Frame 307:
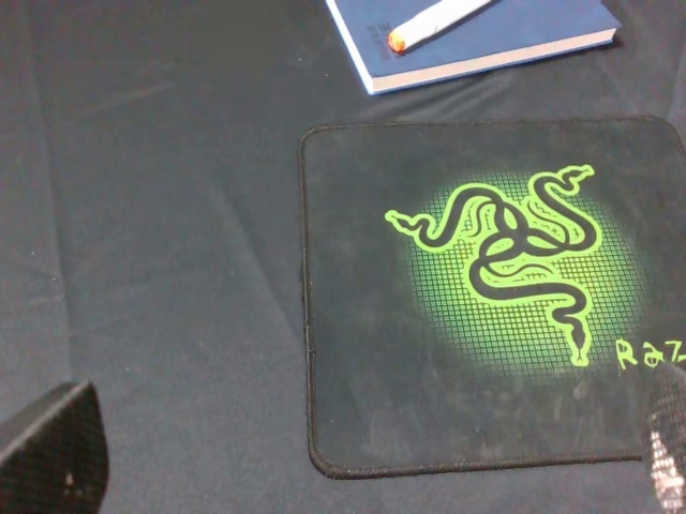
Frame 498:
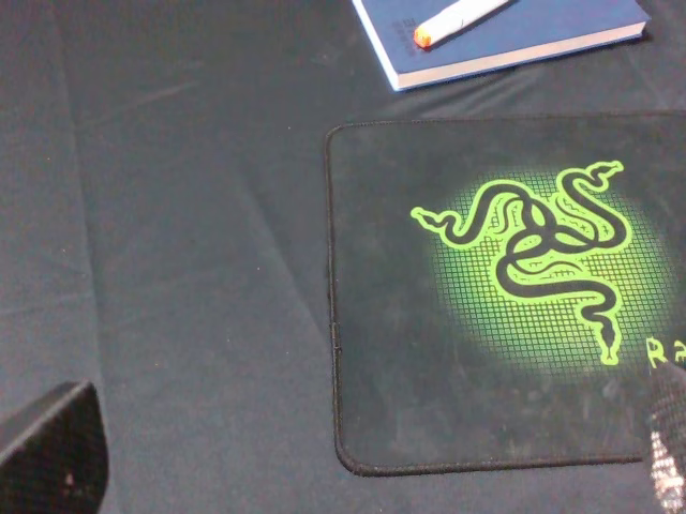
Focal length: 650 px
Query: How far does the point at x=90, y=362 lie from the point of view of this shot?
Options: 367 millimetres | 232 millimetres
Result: 367 millimetres
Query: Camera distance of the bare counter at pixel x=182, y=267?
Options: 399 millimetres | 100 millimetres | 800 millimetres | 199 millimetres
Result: 399 millimetres
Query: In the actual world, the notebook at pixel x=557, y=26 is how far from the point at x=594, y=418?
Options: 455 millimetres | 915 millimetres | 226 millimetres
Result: 455 millimetres
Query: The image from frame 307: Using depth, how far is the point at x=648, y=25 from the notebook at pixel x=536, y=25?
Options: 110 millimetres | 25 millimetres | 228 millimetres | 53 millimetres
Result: 110 millimetres
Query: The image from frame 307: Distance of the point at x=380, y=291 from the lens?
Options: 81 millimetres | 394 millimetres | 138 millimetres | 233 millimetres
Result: 394 millimetres
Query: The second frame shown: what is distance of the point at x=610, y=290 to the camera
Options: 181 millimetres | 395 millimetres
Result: 395 millimetres
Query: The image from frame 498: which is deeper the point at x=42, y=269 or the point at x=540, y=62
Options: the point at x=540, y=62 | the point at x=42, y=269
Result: the point at x=540, y=62
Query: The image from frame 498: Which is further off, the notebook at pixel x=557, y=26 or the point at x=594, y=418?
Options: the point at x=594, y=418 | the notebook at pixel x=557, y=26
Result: the notebook at pixel x=557, y=26
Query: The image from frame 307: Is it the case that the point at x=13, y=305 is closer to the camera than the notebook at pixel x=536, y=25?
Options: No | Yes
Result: Yes
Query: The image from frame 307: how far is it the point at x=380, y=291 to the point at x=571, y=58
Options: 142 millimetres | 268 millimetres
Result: 268 millimetres
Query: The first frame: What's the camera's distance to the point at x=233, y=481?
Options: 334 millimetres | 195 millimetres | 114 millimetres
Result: 334 millimetres
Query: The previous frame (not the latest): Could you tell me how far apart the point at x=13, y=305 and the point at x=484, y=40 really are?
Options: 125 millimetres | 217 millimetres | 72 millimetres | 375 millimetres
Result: 375 millimetres
